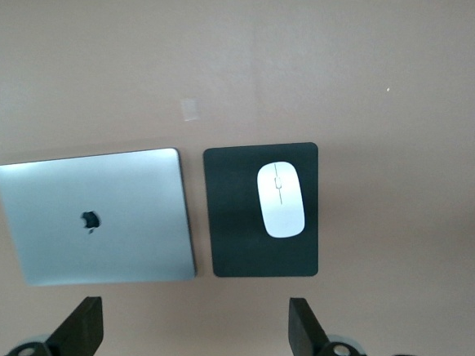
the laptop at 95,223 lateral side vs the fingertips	left
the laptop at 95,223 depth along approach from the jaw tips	33 cm
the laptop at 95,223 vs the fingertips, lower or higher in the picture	higher
